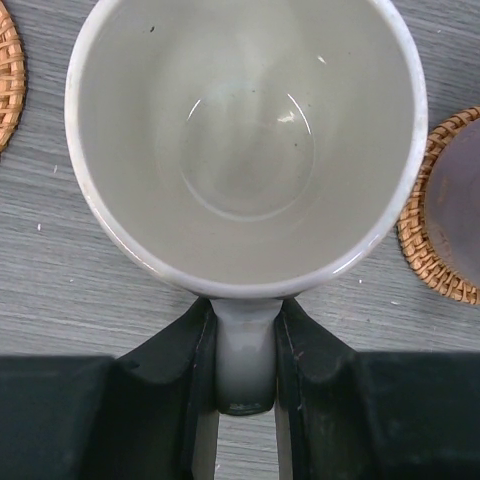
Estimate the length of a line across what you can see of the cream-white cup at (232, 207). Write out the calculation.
True span ≈ 7.0 cm
Endpoints: (90, 207), (402, 207)
Span in the image = 402 - 90 = 312 px
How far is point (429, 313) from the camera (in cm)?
19.8
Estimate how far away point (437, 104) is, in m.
0.183
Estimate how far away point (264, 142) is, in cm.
14.9
